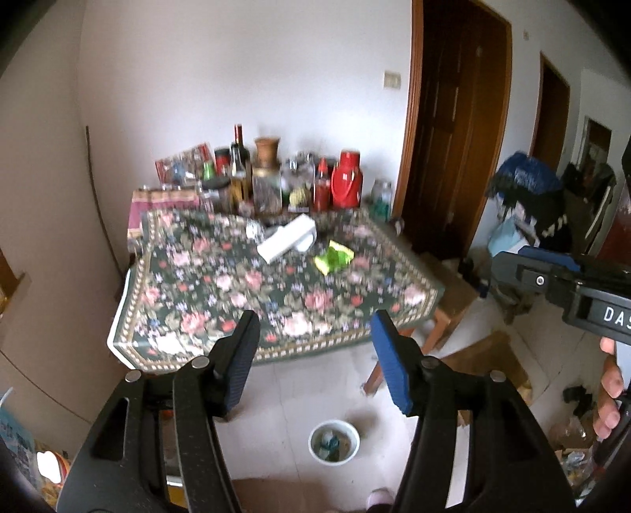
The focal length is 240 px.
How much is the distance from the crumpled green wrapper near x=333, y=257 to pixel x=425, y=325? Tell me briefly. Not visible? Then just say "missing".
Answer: The real-world distance between the crumpled green wrapper near x=333, y=257 and pixel x=425, y=325 is approximately 97.8 centimeters.
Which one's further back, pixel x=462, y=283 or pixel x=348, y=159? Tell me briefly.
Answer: Between pixel x=462, y=283 and pixel x=348, y=159, the greater distance from the camera belongs to pixel x=462, y=283.
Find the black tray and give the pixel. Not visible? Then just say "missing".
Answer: missing
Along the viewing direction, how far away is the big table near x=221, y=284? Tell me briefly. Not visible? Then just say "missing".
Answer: The big table near x=221, y=284 appears at a camera distance of 51.1 centimeters.
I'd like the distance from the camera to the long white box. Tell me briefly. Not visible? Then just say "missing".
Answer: Relative to the camera, the long white box sits at a depth of 59.8 centimeters.
